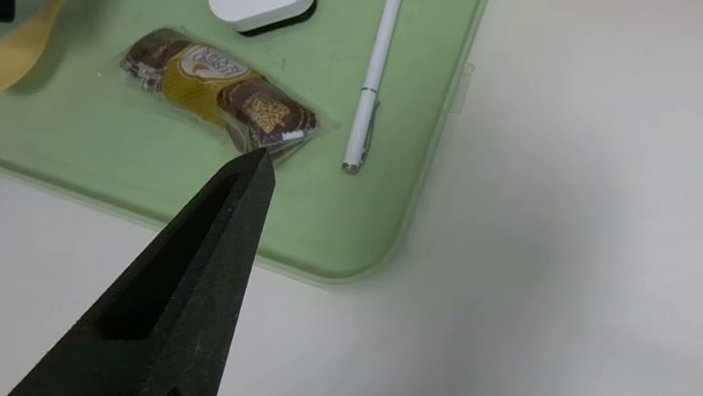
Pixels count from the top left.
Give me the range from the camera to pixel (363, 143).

31.2 centimeters

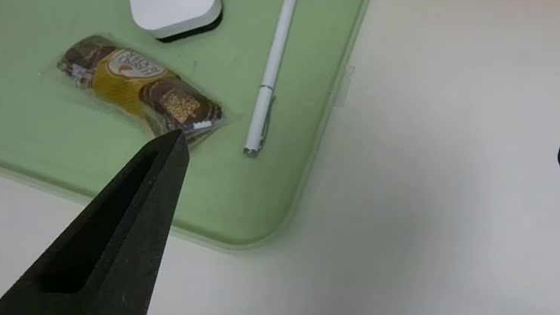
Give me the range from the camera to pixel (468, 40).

31.0 centimeters

